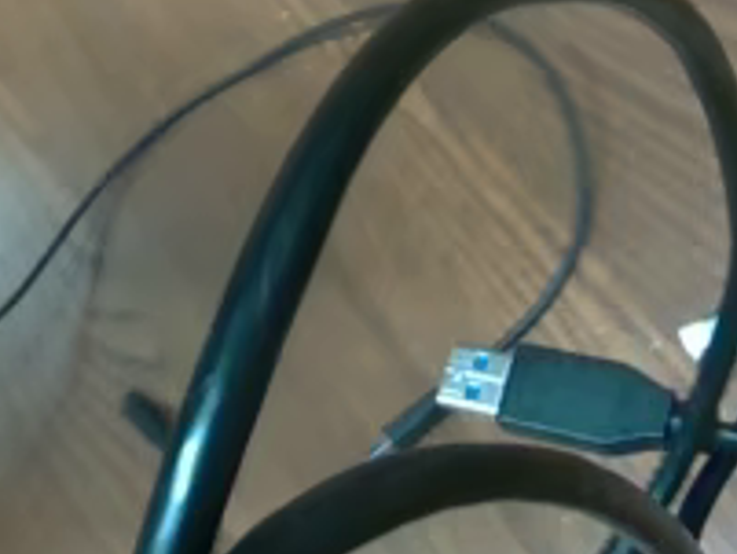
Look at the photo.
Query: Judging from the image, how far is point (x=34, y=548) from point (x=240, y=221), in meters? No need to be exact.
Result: 0.17
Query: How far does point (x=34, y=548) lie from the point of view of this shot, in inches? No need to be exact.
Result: 21
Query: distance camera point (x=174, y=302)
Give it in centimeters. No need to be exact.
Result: 53
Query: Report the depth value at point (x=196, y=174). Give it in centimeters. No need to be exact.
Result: 54
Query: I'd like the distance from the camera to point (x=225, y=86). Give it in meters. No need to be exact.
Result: 0.55
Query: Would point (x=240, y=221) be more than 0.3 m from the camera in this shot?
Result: yep
